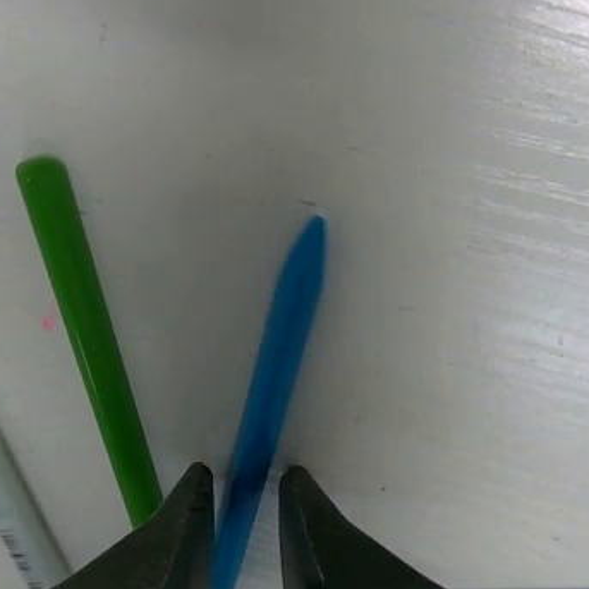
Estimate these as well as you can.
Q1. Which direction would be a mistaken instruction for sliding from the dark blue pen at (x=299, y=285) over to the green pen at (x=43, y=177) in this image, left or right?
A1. Right

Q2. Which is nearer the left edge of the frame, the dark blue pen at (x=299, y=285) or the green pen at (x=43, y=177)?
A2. The green pen

